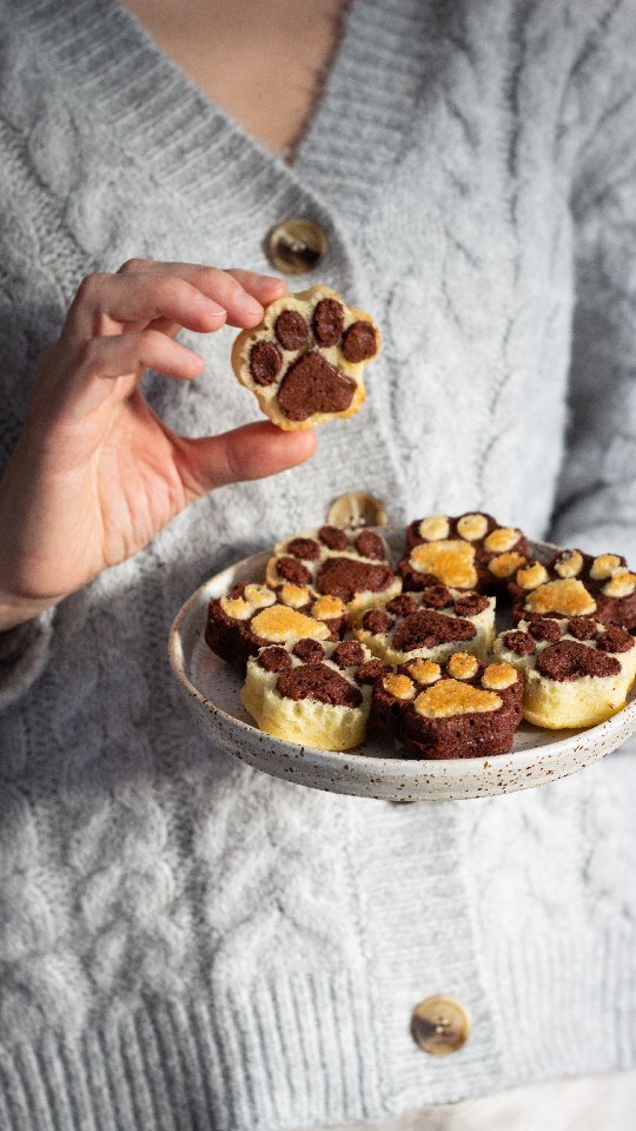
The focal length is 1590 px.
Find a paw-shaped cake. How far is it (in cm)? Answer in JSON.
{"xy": [450, 707], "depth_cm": 53.2}
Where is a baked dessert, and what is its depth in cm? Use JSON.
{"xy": [307, 358], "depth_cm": 60.2}
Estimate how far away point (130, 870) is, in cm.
67.1
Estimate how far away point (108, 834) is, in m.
0.672
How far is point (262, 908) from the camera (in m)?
0.669
